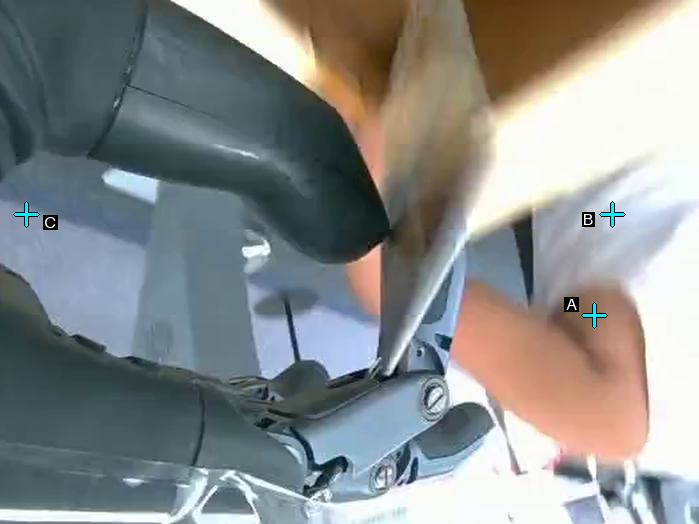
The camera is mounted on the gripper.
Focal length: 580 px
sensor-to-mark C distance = 161.0 cm
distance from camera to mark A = 62.5 cm
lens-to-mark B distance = 66.7 cm
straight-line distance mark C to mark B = 151.9 cm
